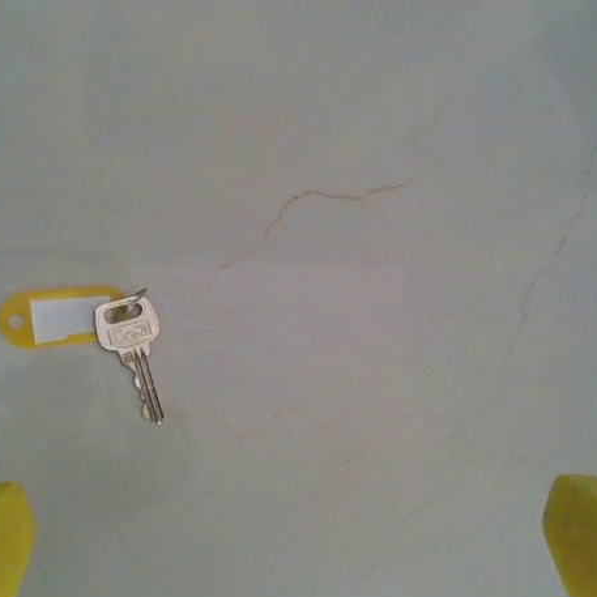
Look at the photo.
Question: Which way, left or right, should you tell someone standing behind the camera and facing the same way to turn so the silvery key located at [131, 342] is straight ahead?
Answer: Left

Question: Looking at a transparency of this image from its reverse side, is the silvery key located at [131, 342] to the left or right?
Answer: Right

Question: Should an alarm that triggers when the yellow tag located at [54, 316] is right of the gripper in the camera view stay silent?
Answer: Yes

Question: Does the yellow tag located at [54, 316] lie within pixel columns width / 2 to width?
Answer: No

